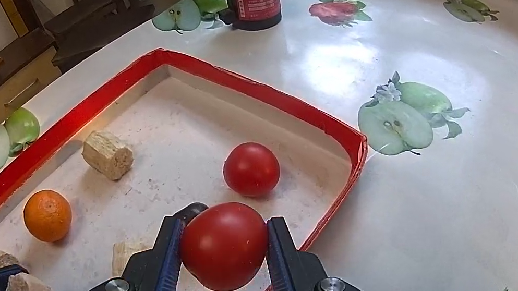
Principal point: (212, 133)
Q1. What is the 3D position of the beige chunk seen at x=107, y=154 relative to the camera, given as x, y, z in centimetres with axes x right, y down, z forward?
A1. [-7.8, 0.8, 21.1]

